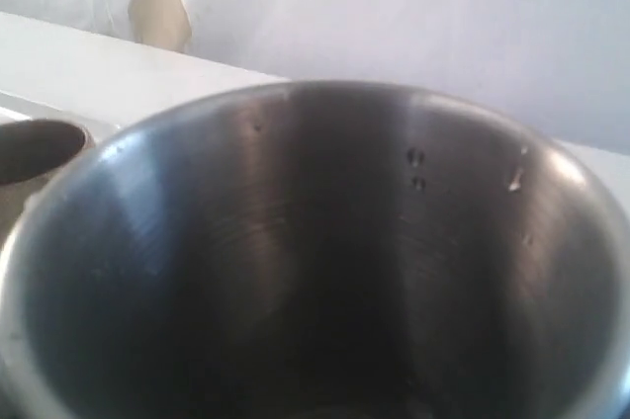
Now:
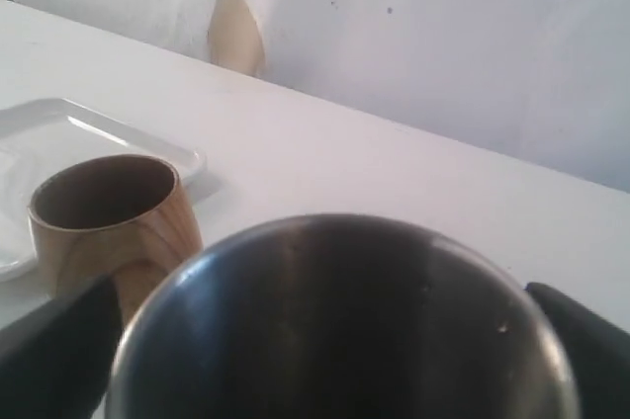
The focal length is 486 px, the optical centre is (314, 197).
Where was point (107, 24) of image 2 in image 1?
[20, 9]
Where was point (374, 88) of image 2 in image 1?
[304, 56]
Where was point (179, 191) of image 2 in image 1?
[92, 146]
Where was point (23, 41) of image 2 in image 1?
out of view
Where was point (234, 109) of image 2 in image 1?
[161, 84]
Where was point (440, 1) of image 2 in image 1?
out of view
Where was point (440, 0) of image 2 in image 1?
out of view
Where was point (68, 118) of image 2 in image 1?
out of view
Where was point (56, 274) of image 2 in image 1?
out of view
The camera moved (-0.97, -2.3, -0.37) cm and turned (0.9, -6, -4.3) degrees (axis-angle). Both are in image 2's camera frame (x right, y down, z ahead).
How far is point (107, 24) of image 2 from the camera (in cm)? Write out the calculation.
Same point in image 1: (20, 9)
Lens distortion: small
Corrected for the turn = (20, 9) rotated by (-0.9, 6, 4.3) degrees = (100, 9)
Disparity in y = 9 - 24 = -15 px
Pixels from centre = 9 - 197 = -188 px
Depth = (focal length · move down - pixels from centre · move ahead) / disparity = (486 · (-2.3) - (-188) · (-0.37)) / (-15) = (-1117.8 - 69.56) / (-15) = -1187.36 / (-15) = 79.2 cm
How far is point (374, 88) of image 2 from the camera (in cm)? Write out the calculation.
Same point in image 1: (304, 56)
Lens distortion: small
Corrected for the turn = (304, 56) rotated by (-0.9, 6, 4.3) degrees = (365, 65)
Disparity in y = 65 - 88 = -23 px
Pixels from centre = 65 - 197 = -132 px
Depth = (focal length · move down - pixels from centre · move ahead) / disparity = (486 · (-2.3) - (-132) · (-0.37)) / (-23) = (-1117.8 - 48.84) / (-23) = -1166.64 / (-23) = 50.7 cm
